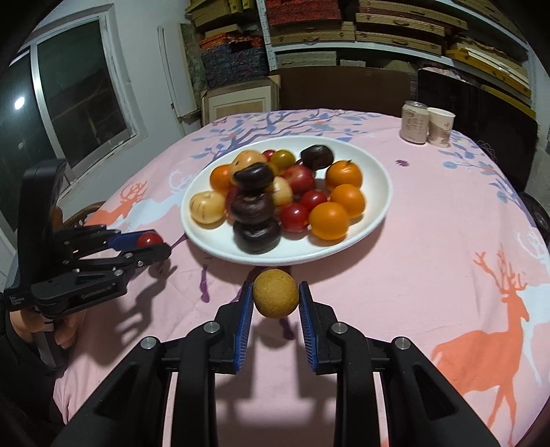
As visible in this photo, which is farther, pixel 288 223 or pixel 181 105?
pixel 181 105

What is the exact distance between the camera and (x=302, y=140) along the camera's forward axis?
1.064 feet

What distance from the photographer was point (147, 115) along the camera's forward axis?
3.492ft

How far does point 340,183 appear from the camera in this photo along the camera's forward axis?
0.739ft

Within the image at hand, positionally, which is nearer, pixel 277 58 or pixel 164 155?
pixel 164 155

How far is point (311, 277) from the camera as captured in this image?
185 mm

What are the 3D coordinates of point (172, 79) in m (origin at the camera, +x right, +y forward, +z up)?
(-0.760, 1.095, 1.127)

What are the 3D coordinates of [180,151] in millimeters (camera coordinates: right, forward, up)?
(-243, 469, 211)

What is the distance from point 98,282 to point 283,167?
243 mm

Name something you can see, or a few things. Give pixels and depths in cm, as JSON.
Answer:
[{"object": "paper cup", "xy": [441, 127], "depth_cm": 31.3}, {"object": "small tan round fruit", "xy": [276, 293], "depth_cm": 11.0}, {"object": "can", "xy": [414, 122], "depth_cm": 33.1}, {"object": "red tomato", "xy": [149, 238], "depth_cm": 18.4}]

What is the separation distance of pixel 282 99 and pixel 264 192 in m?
1.307

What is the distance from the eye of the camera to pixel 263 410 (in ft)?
0.360

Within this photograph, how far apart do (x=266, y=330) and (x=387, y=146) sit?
394 millimetres

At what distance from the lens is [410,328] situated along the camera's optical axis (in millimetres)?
130

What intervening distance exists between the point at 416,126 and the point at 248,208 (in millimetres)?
411

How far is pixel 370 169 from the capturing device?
25.0cm

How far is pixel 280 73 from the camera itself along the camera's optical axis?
1.083 meters

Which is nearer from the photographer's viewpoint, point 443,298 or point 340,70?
point 443,298
